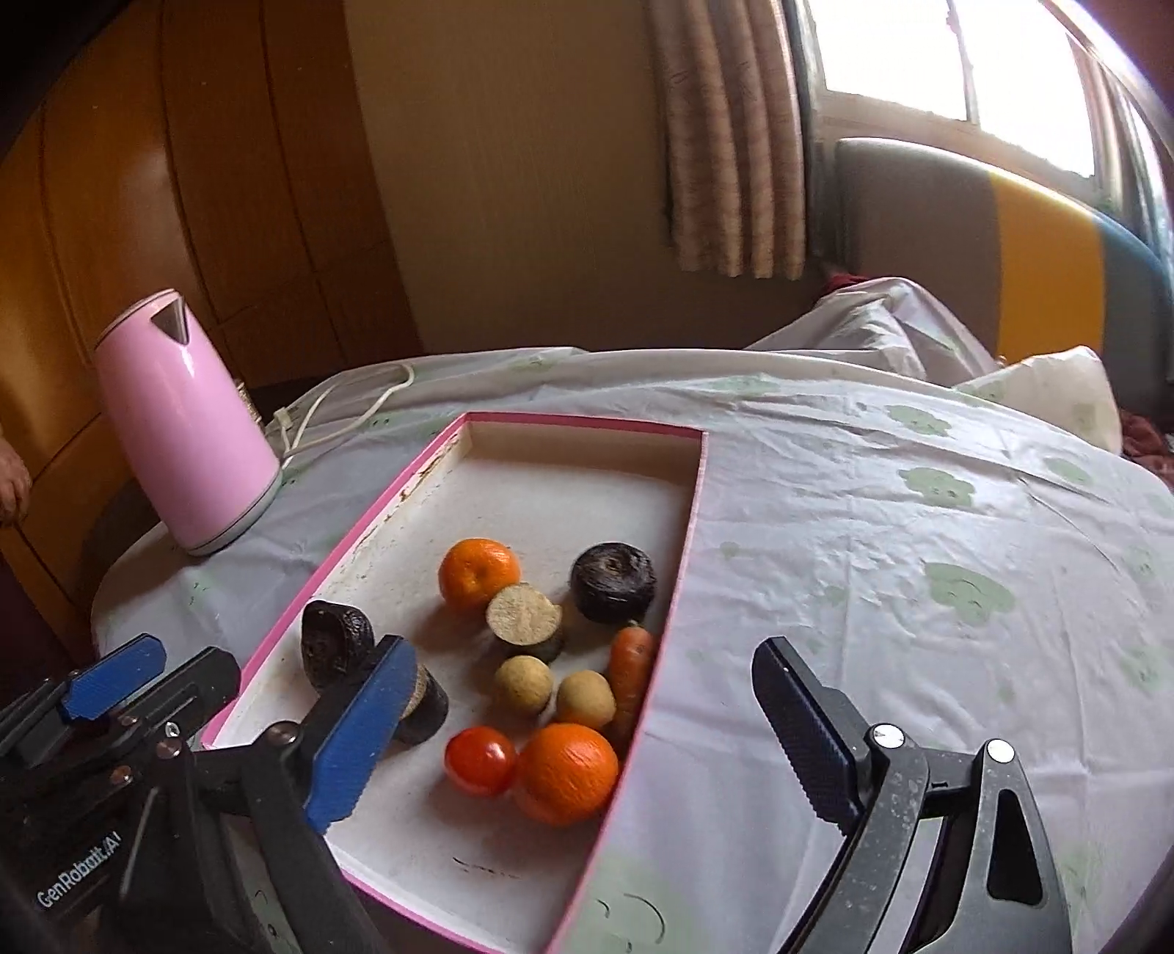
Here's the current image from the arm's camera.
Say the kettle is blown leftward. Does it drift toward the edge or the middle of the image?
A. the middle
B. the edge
B.
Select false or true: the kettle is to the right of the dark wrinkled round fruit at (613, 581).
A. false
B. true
A.
